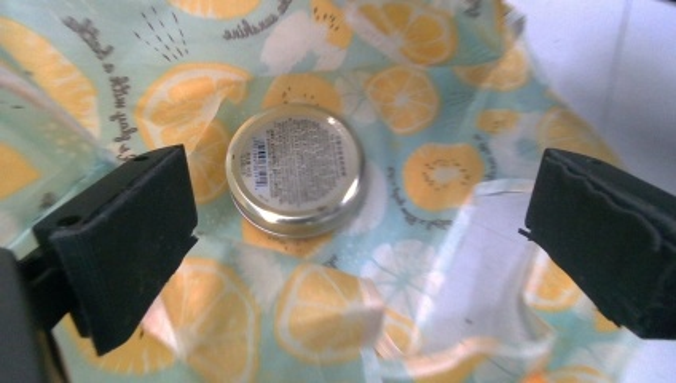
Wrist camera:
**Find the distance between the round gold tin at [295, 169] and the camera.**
0.172 meters

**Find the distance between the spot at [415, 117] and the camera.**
0.215 meters

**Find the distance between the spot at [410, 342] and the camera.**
0.157 meters

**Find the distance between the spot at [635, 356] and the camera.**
0.166 meters

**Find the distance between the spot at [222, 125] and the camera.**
0.201 meters

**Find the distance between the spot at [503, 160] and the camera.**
0.201 meters

